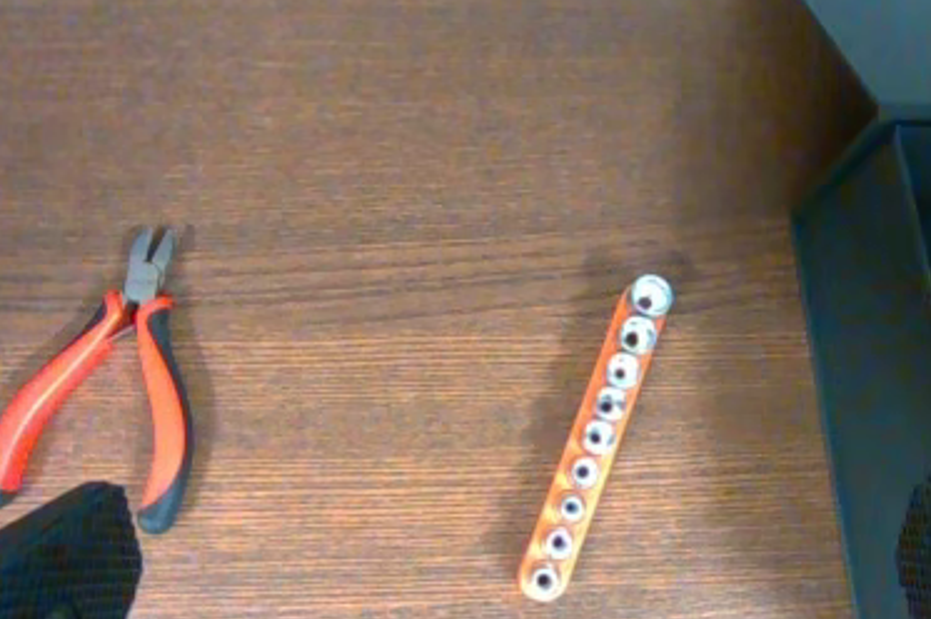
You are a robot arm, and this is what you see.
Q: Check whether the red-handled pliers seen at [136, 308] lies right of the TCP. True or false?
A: false
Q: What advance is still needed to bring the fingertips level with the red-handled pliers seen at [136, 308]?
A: 184 mm
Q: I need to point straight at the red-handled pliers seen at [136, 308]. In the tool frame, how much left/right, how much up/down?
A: 143 mm to the left, 82 mm down
